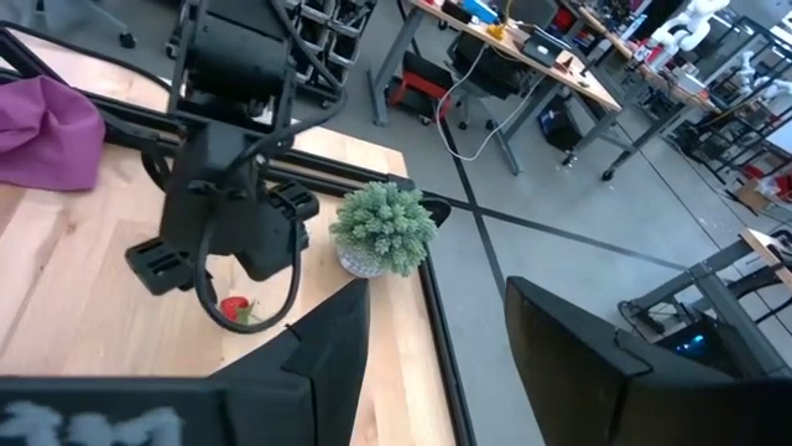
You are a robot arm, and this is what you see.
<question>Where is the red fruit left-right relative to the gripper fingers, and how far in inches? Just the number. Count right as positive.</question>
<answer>-8.2</answer>
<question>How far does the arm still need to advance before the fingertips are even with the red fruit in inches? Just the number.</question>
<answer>12.4</answer>
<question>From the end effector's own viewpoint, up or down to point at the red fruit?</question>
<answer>down</answer>
